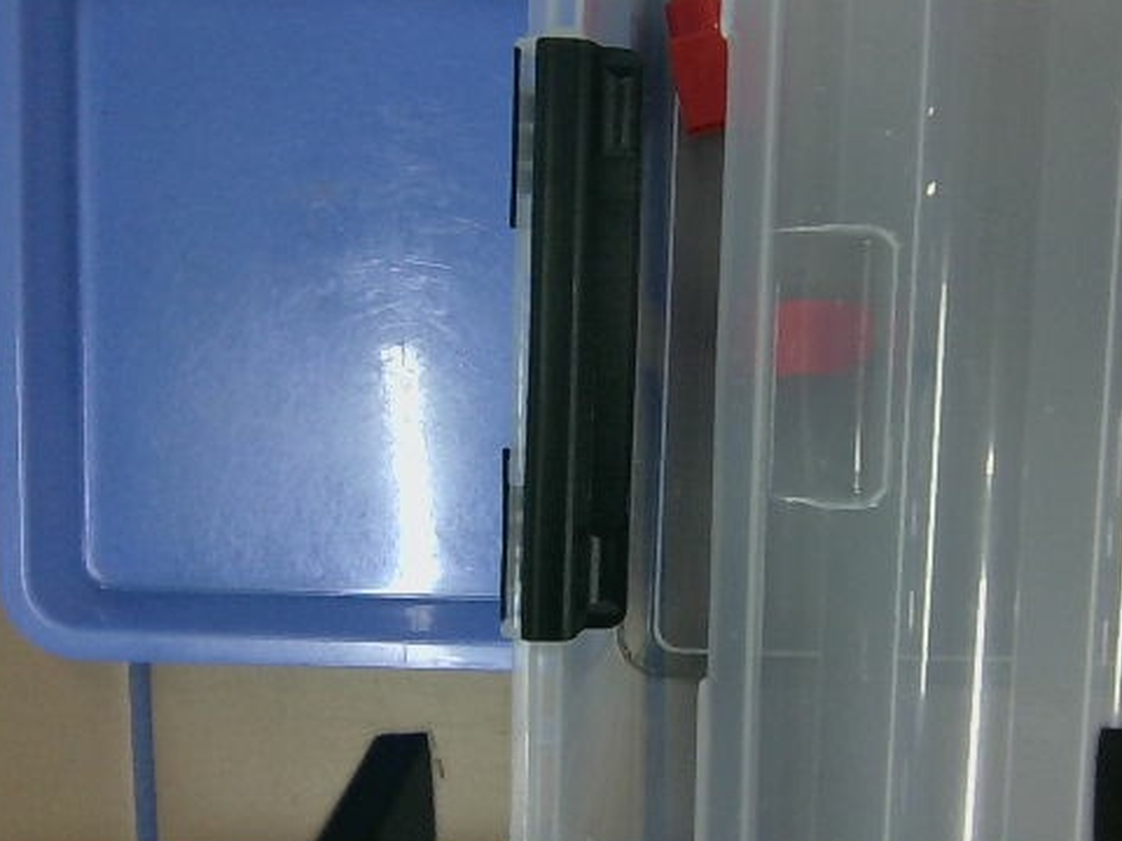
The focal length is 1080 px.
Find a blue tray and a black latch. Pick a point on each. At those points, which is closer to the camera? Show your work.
Blue tray: pixel (251, 241), depth: about 48.3 cm
Black latch: pixel (583, 160), depth: about 31.6 cm
Comparison: 31.6 < 48.3
Closer to the camera: black latch
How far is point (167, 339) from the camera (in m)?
0.485
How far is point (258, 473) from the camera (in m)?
0.491
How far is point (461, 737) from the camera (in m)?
0.506
